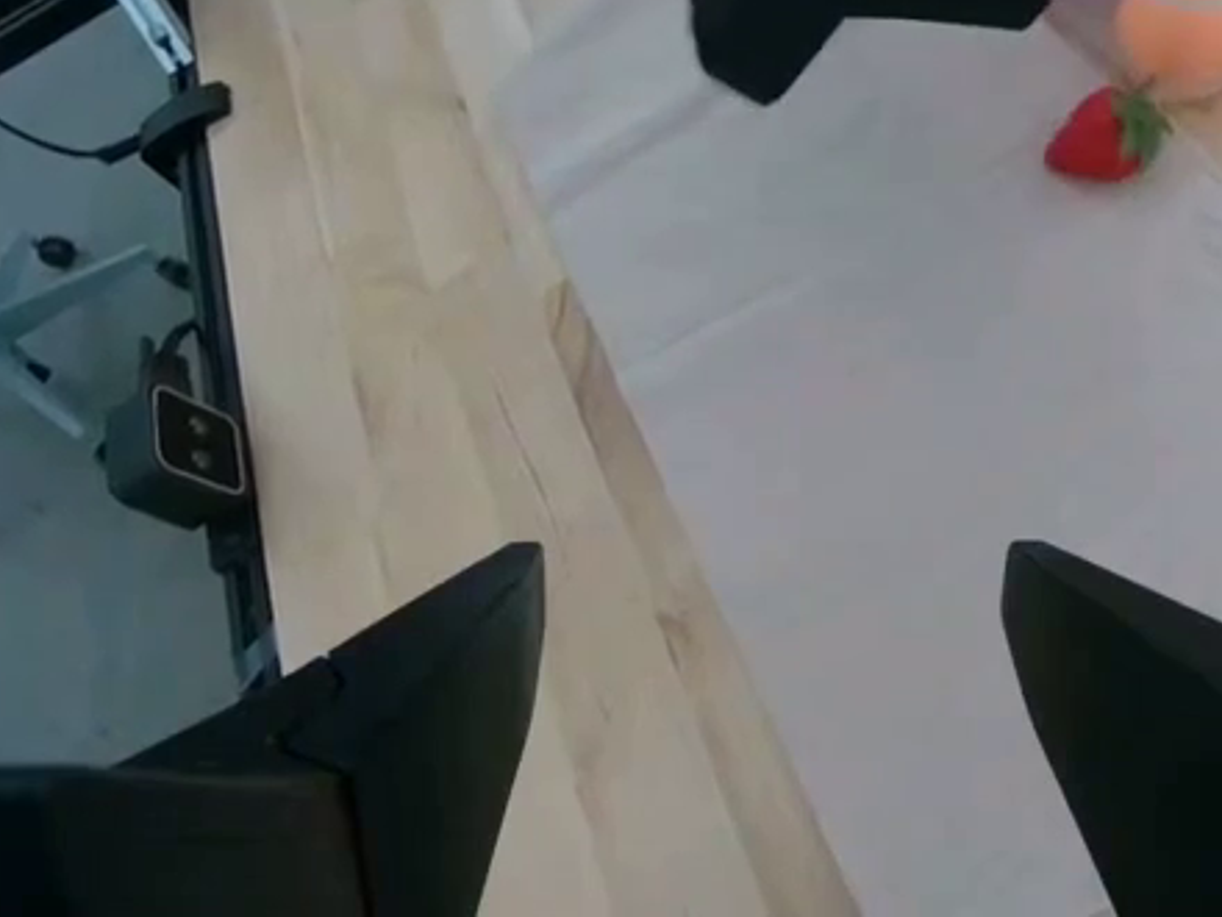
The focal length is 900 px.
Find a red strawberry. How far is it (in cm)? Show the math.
Pixel: (1103, 151)
Endpoints: (1075, 110), (1138, 173)
Size in the image = √((1138 - 1075)² + (173 - 110)²) = 89 px
Real size ≈ 3.3 cm
Distance from the camera = focal length · real size / size in the image = 900 · 3.3 / 89 = 33.4 cm
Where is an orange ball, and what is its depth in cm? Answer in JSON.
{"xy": [1201, 9], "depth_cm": 30.2}
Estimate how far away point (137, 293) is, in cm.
186.0
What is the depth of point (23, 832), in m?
0.035
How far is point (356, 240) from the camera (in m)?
0.447
